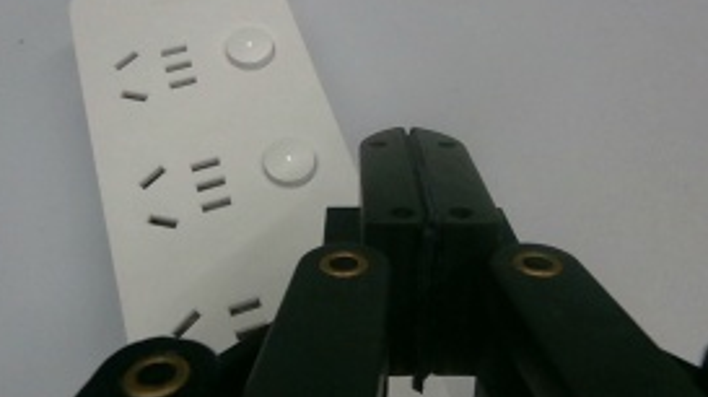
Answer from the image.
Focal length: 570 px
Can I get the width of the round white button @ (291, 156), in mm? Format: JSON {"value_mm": 14}
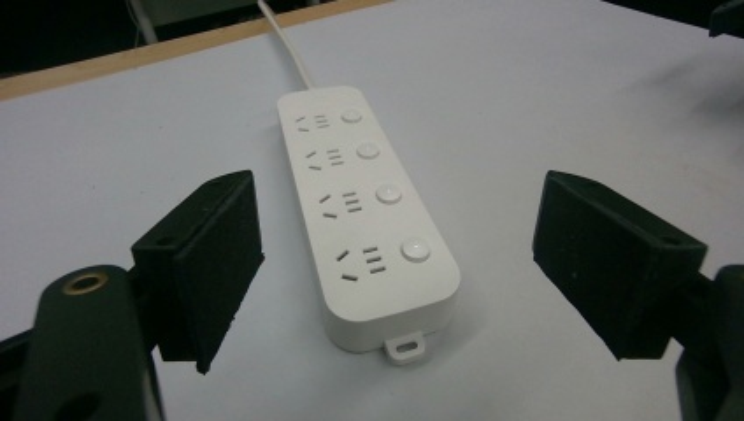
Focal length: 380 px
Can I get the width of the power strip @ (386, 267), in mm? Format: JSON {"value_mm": 67}
